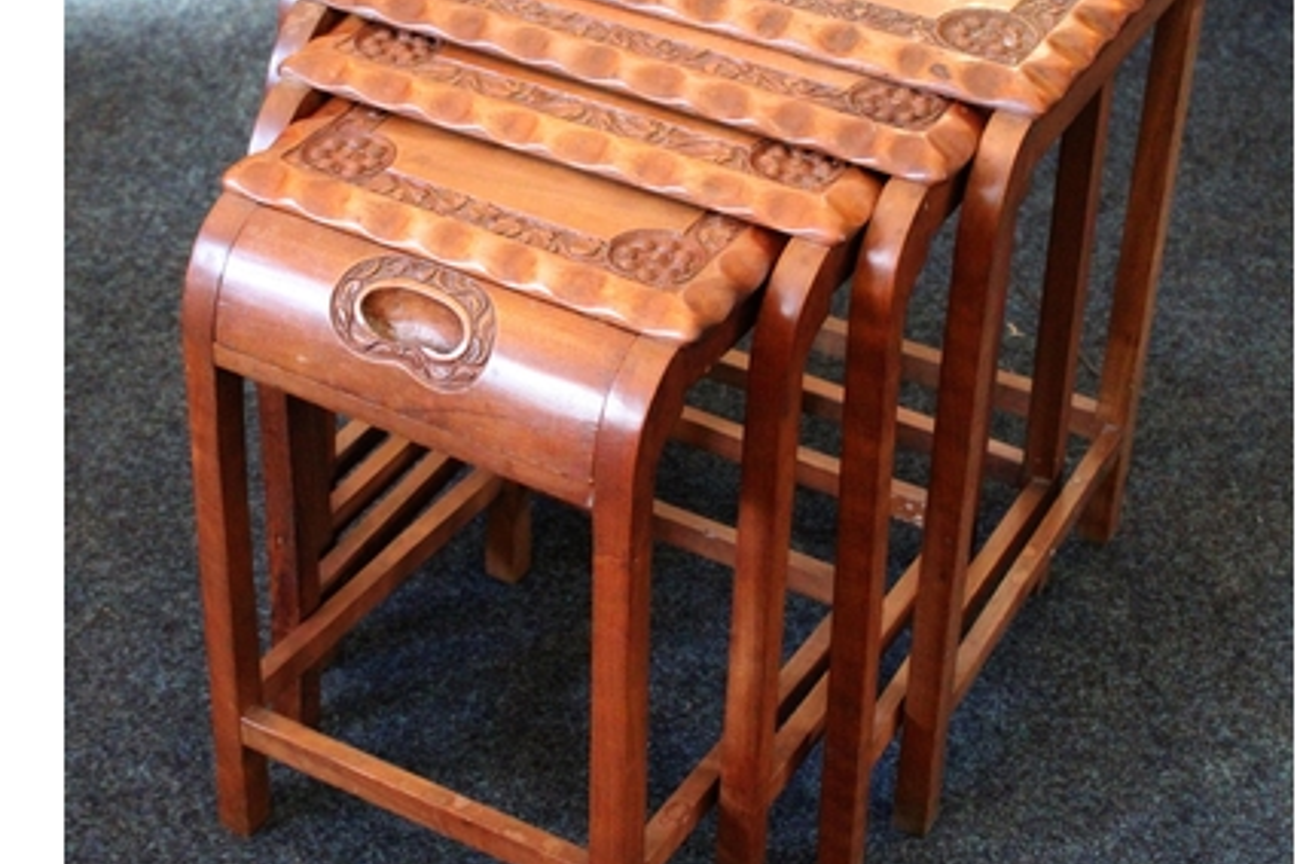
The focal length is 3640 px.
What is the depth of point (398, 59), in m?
2.139
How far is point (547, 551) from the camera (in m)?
2.521
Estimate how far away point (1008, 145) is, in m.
2.051
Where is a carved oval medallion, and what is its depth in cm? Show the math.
Pixel: (416, 319)
Opposite edges: (337, 285), (492, 349)
Apparent span = √((492 − 337)² + (349 − 285)²) = 168 px
Physical span ≈ 9.2 cm
Depth = focal length × physical span / apparent span = 3640 × 9.2 / 168 = 199.3 cm
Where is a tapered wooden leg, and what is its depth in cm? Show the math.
Pixel: (956, 459)
Opposite edges: (914, 831), (1005, 117)
Apparent span = √((1005 − 914)² + (831 − 117)²) = 720 px
Physical span ≈ 42.3 cm
Depth = focal length × physical span / apparent span = 3640 × 42.3 / 720 = 213.8 cm
